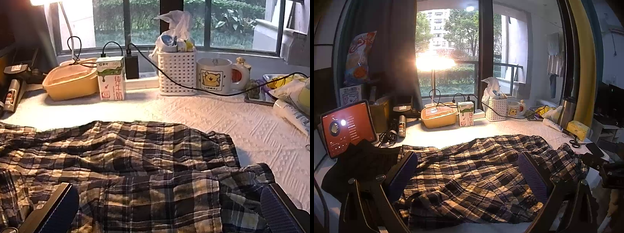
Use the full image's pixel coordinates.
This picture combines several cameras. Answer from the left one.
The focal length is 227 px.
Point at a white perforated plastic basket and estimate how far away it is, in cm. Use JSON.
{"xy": [177, 73], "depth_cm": 53.8}
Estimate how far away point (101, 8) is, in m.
1.883
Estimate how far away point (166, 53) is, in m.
0.512
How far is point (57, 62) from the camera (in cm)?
61.2
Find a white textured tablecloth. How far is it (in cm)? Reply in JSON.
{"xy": [274, 135], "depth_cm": 39.9}
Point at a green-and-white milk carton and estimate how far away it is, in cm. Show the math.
Position in the image: (112, 78)
Endpoints: (109, 56), (113, 100)
Size in the image = √((113 - 109)² + (100 - 56)²) = 44 px
True size ≈ 10.8 cm
Distance = focal length · true size / size in the image = 227 · 10.8 / 44 = 55.7 cm
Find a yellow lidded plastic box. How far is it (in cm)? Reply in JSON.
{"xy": [71, 84], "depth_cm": 51.7}
